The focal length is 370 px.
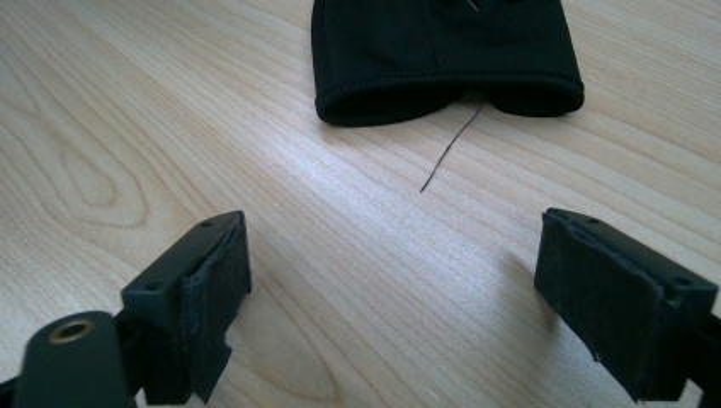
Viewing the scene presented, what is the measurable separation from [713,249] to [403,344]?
96 millimetres

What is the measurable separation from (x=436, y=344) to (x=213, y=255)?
0.201ft

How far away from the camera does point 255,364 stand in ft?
0.303

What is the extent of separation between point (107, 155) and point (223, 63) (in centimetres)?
5.5

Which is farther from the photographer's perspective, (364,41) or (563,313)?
(364,41)

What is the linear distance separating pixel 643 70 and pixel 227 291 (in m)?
0.170

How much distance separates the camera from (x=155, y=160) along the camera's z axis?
122 mm

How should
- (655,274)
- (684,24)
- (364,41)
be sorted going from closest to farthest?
(655,274), (364,41), (684,24)

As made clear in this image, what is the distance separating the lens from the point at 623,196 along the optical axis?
11.7 centimetres

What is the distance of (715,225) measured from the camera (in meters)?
0.112

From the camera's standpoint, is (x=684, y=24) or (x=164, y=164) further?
(x=684, y=24)

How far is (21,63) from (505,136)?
0.187 meters

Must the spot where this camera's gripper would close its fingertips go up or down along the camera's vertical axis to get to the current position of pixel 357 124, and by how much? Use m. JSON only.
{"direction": "up", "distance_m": 0.034}

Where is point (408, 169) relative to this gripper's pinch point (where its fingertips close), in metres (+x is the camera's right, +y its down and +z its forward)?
(0.007, -0.018, 0.010)

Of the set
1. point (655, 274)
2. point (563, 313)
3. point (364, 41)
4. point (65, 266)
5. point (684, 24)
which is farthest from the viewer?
point (684, 24)

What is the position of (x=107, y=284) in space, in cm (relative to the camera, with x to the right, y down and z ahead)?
(-6.9, 2.2, 10.1)

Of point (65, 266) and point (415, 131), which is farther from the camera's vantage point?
point (415, 131)

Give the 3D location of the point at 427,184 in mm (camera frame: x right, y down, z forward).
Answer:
(22, -6, 119)

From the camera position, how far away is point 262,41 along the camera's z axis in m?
0.152

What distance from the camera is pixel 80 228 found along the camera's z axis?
0.358 feet

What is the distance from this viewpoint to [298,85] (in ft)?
0.459

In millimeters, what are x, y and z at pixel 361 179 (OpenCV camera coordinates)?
(0, -8, 120)

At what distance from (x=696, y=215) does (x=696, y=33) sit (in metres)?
0.093

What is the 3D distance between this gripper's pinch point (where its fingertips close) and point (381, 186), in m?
0.014

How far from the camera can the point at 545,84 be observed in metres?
0.116

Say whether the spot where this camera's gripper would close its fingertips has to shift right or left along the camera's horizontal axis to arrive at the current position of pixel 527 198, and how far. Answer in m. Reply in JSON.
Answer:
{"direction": "right", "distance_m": 0.044}

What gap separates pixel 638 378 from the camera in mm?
62
